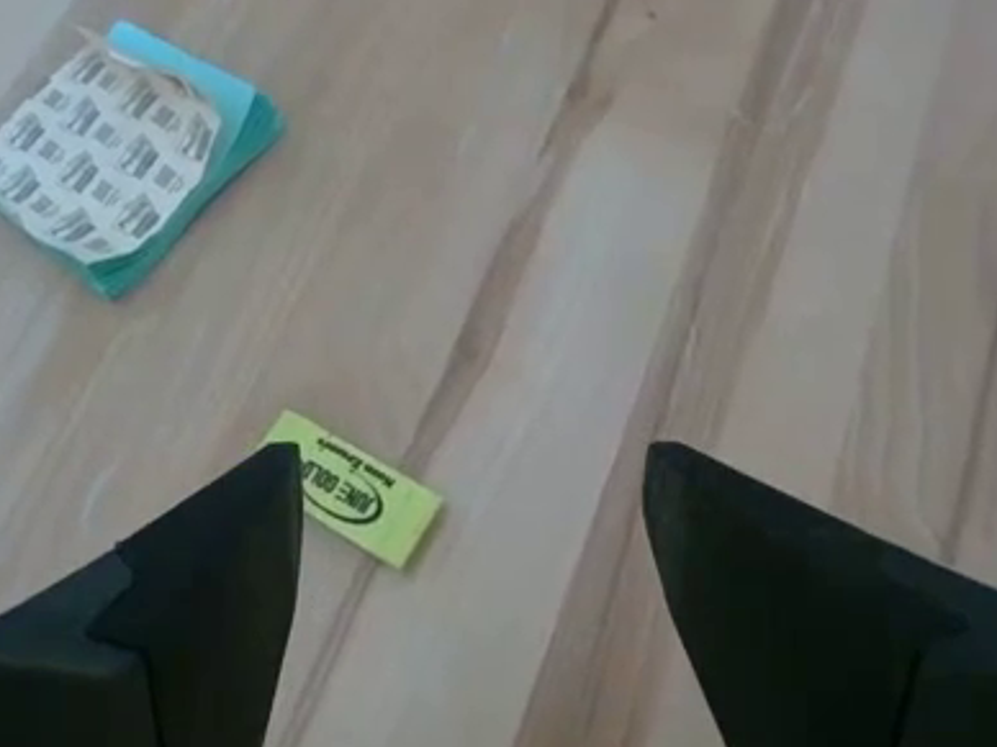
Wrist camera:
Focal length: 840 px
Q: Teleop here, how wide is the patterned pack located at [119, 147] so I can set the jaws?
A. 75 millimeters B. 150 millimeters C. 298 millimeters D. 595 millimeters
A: A. 75 millimeters
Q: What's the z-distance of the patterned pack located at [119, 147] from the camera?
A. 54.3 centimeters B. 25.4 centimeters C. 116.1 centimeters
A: B. 25.4 centimeters
